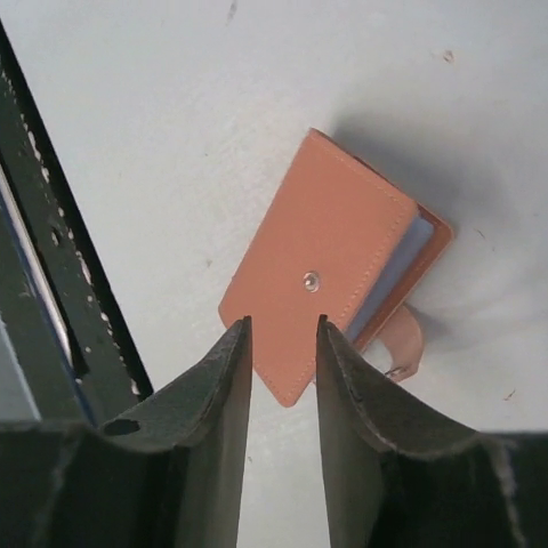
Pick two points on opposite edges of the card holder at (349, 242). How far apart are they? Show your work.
Physical size ≈ 10.3 cm
Edge pixels: (282, 404), (394, 186)
Size in the image = sqrt((394 - 282)^2 + (404 - 186)^2) = 245 px
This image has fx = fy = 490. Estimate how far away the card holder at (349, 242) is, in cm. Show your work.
Distance from the camera = focal length * physical size / size in the image = 490 * 10.3 / 245 = 20.6 cm
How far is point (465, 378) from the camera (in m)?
0.22
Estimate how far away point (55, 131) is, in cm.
33.8
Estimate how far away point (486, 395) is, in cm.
21.4
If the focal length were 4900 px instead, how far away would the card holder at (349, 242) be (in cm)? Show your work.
Distance from the camera = focal length * physical size / size in the image = 4900 * 10.3 / 245 = 206.0 cm
